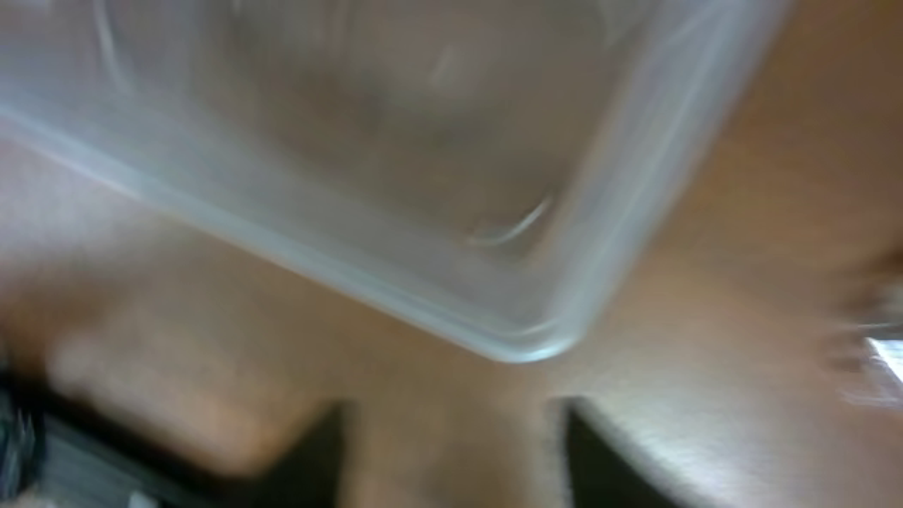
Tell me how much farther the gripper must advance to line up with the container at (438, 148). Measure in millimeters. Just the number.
185

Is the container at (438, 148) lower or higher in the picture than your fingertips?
higher

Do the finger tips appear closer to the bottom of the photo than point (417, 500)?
no

